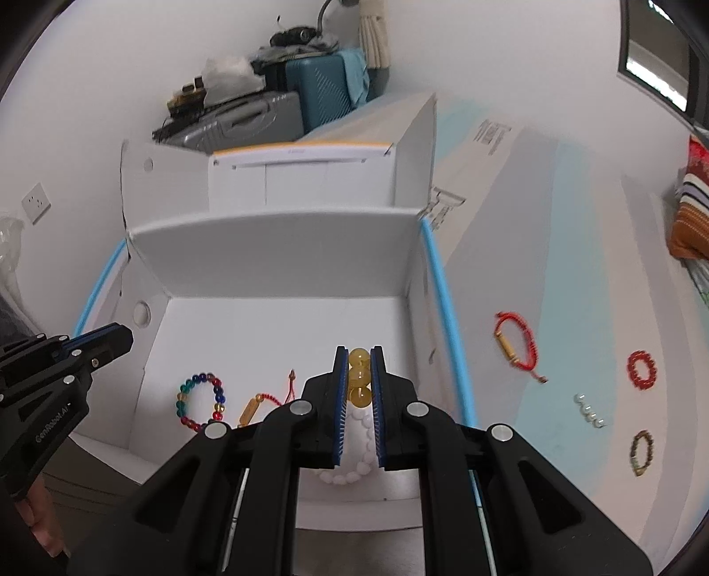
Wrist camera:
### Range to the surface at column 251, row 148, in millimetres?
414 millimetres

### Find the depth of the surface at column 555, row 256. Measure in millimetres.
381 millimetres

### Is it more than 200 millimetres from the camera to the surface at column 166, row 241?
yes

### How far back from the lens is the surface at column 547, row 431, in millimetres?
205 millimetres

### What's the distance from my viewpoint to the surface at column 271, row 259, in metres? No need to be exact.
0.27 metres

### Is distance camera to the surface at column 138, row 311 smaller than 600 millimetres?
yes

